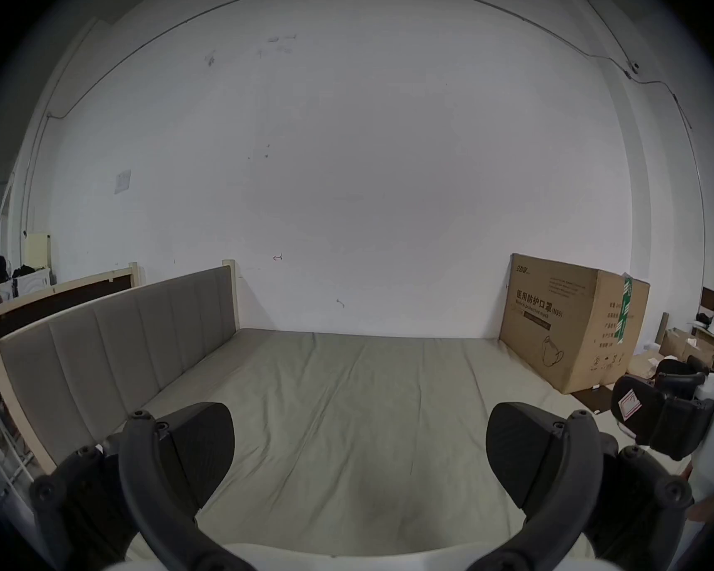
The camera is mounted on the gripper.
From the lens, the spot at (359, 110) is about 1010 millimeters away.
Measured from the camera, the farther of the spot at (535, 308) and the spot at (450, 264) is the spot at (450, 264).
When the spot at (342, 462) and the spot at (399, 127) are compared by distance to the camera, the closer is the spot at (342, 462).
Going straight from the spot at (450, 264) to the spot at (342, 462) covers 1013 millimeters.
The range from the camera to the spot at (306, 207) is 1116 millimeters.
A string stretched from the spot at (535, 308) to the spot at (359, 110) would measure 1306 millimeters.
